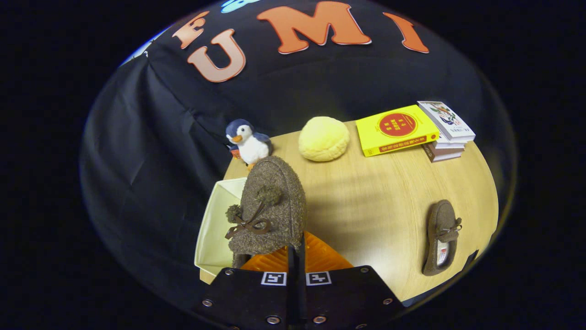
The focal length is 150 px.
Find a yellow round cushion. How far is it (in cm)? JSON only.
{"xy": [324, 136], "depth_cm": 41.9}
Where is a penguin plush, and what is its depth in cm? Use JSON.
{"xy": [253, 143], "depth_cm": 52.6}
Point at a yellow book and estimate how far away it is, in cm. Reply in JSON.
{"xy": [399, 129], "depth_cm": 38.1}
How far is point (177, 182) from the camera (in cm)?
68.8
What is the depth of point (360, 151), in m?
0.47
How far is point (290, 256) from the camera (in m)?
0.09
